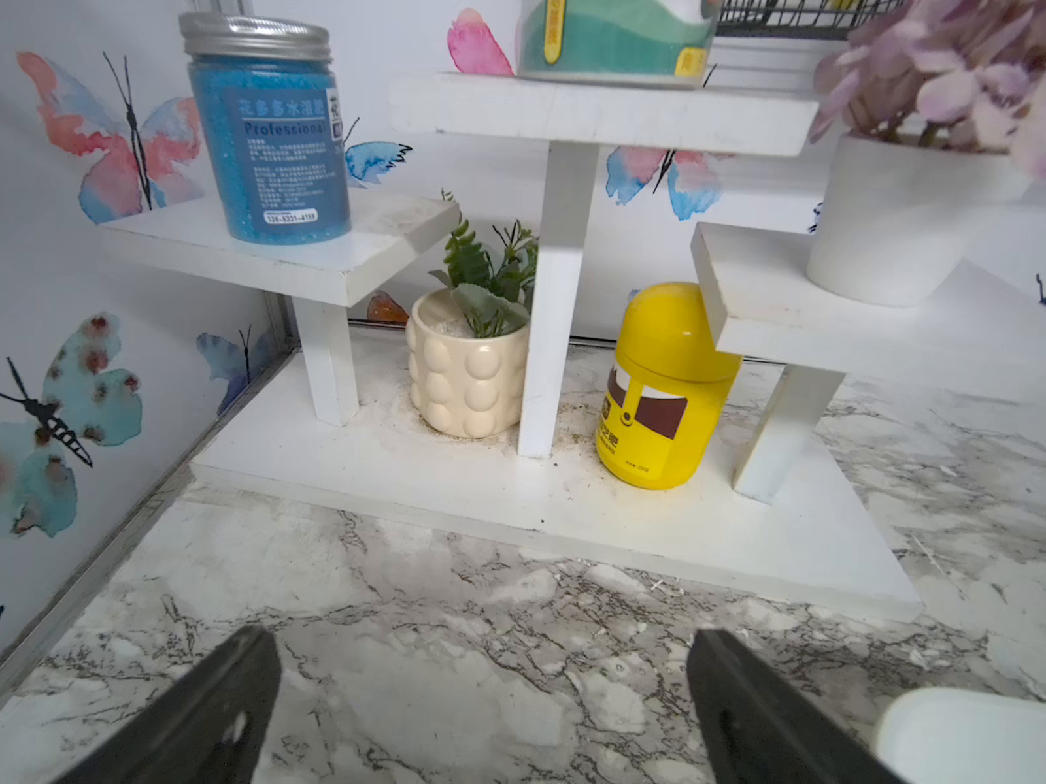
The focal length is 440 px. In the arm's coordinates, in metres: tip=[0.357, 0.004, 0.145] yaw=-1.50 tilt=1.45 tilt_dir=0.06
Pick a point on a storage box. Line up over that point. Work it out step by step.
Storage box: pixel (987, 730)
Spot straight below the gripper: below the image
Offset right in the image ≈ 0.190 m
Offset up in the image ≈ 0.018 m
Image right, in the arm's axes = (cos(yaw), sin(yaw)) = (cos(-1.50), sin(-1.50)) = (0.071, -0.997)
Image up, in the arm's axes = (-sin(yaw), cos(yaw)) = (0.997, 0.071)
Move = offset right × image right + offset up × image up = 0.190 × (0.071, -0.997) + 0.018 × (0.997, 0.071) = (0.031, -0.188) m
Goal = tip + move = (0.357, 0.004) + (0.031, -0.188) = (0.388, -0.184) m
Distance to move = √(0.031² + (-0.188)²) = 0.191 m
Lined up to begin with (within 0.02 m)? 0.191 ≥ 0.02, so no
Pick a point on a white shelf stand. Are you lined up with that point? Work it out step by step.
White shelf stand: pixel (525, 516)
Spot straight below the gripper: below the image
Offset right in the image ≈ 0.036 m
Offset up in the image ≈ 0.142 m
Image right, in the arm's axes = (cos(yaw), sin(yaw)) = (cos(-1.50), sin(-1.50)) = (0.071, -0.997)
Image up, in the arm's axes = (-sin(yaw), cos(yaw)) = (0.997, 0.071)
Move = offset right × image right + offset up × image up = 0.036 × (0.071, -0.997) + 0.142 × (0.997, 0.071) = (0.144, -0.026) m
Goal = tip + move = (0.357, 0.004) + (0.144, -0.026) = (0.501, -0.022) m
Distance to move = √(0.144² + (-0.026)²) = 0.146 m
Lined up (within 0.02 m)? 0.146 ≥ 0.02, so no
